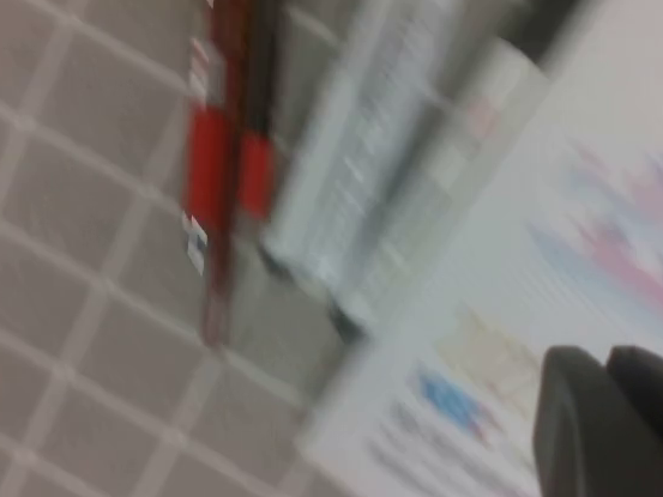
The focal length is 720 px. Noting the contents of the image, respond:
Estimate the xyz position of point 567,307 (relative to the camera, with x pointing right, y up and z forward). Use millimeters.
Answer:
(84, -21, 260)

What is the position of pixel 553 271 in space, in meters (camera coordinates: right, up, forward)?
(0.078, -0.008, 0.258)

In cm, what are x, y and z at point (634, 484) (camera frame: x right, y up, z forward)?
(3.1, -2.4, 7.5)

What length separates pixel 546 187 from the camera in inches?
9.99

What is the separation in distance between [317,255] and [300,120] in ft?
0.163

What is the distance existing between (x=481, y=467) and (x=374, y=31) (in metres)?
0.165

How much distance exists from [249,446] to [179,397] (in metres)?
0.034

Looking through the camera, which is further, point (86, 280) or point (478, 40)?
point (86, 280)

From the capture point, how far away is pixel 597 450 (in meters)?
0.082

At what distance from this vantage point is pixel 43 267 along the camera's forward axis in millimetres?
283

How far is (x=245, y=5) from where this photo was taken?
25.3cm

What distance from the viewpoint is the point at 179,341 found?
0.282 metres

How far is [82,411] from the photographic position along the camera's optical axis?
0.956 ft

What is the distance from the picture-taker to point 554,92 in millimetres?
248

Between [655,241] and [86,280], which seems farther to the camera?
[86,280]

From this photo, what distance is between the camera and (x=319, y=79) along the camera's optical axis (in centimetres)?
26.0

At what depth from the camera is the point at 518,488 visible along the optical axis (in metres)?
0.274

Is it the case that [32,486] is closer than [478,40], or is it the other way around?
[478,40]

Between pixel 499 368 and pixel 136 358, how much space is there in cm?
14.0

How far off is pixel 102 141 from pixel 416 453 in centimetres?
16.7

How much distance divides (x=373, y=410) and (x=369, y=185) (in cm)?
8.6
